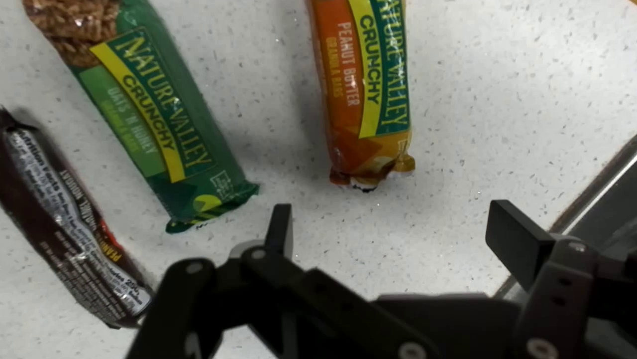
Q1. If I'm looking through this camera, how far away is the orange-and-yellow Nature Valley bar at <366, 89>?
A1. 15.9cm

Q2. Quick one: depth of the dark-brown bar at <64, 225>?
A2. 18.4cm

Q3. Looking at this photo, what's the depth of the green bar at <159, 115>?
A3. 16.1cm

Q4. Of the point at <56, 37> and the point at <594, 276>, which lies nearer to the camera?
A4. The point at <594, 276>

